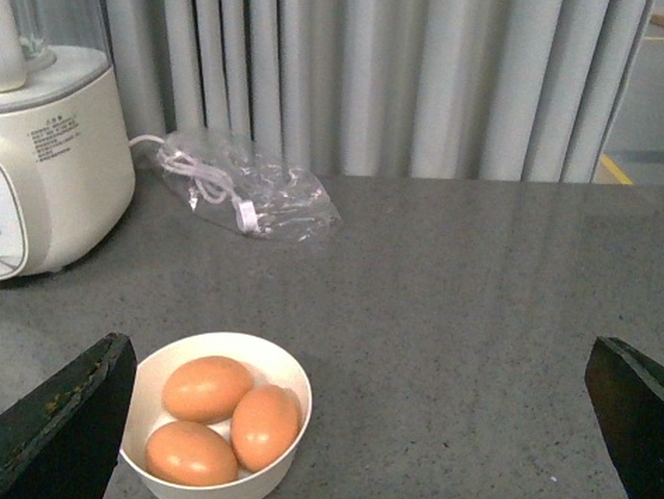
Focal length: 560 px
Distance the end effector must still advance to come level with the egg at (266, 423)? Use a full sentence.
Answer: In the pointing direction, the distance still to close between the jaws and the egg at (266, 423) is 15.1 centimetres.
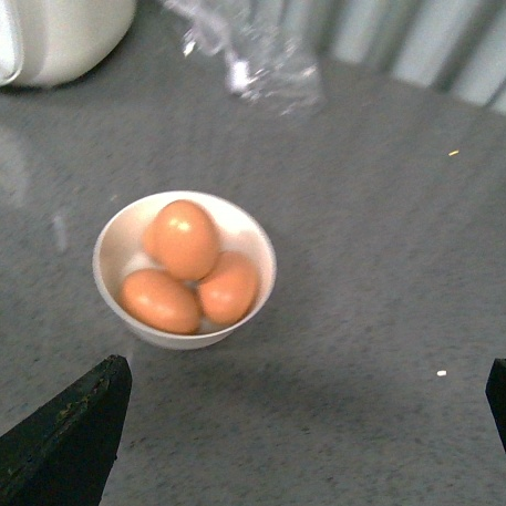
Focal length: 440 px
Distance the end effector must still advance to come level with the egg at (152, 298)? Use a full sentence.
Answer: In the pointing direction, the distance still to close between the jaws and the egg at (152, 298) is 15.7 centimetres.
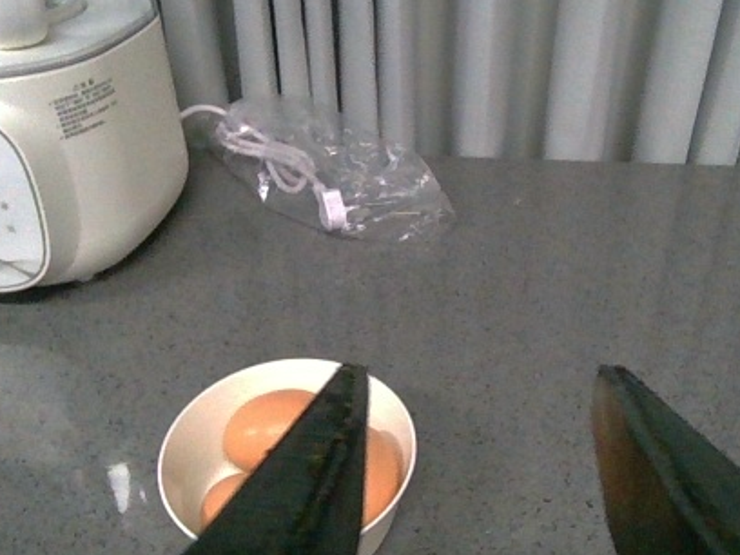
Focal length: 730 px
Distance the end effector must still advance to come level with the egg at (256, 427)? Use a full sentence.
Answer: In the pointing direction, the distance still to close between the jaws and the egg at (256, 427) is 18.6 centimetres.
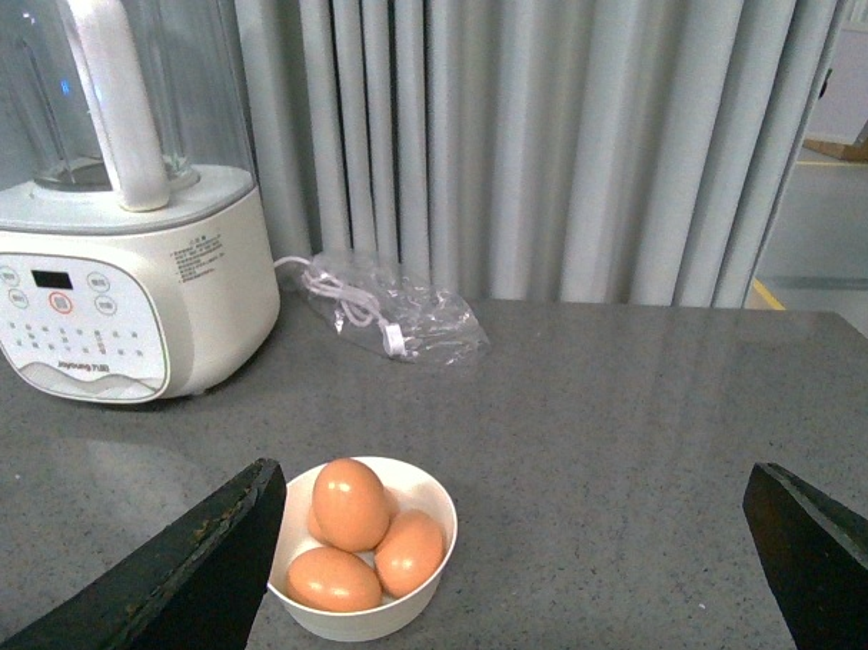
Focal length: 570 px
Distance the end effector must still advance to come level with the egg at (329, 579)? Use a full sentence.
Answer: In the pointing direction, the distance still to close between the jaws and the egg at (329, 579) is 13.2 centimetres.
